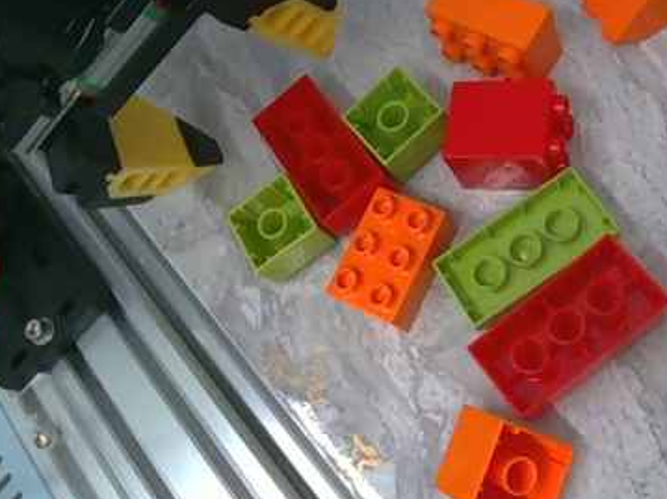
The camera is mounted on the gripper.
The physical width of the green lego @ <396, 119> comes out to 36 mm.
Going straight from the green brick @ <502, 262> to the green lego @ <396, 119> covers 76 mm.
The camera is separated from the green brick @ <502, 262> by 275 mm.
